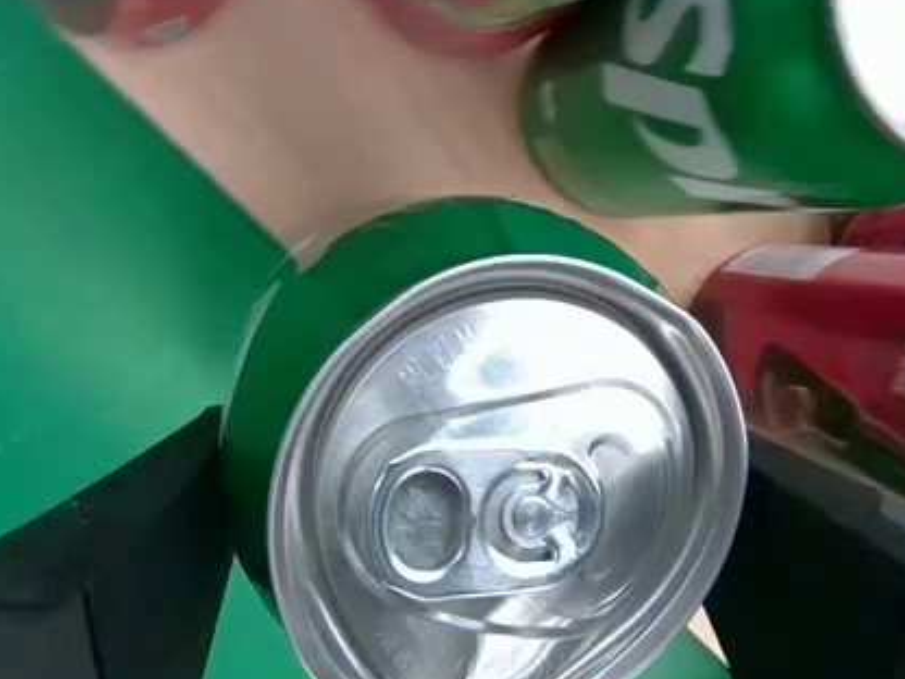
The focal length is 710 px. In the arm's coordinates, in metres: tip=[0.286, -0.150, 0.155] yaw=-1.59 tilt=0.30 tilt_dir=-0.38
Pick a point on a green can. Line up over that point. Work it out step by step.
Green can: pixel (505, 479)
Where the gripper would land: (471, 442)
Offset right in the picture ≈ -0.004 m
Offset up in the picture ≈ 0.005 m (measured in the arm's xy plane; from this camera angle, the point appears below the landing spot)
Picture right, in the arm's axes = (cos(yaw), sin(yaw)) = (cos(-1.59), sin(-1.59)) = (-0.019, -1.000)
Picture up, in the arm's axes = (-sin(yaw), cos(yaw)) = (1.000, -0.019)
Move = offset right · picture right + offset up · picture up = -0.004 · (-0.019, -1.000) + 0.005 · (1.000, -0.019) = (0.005, 0.004) m
Goal = tip + move = (0.286, -0.150) + (0.005, 0.004) = (0.291, -0.146) m
Distance to move = √(0.005² + 0.004²) = 0.006 m
Already lined up (within 0.02 m)? 0.006 < 0.02, so yes
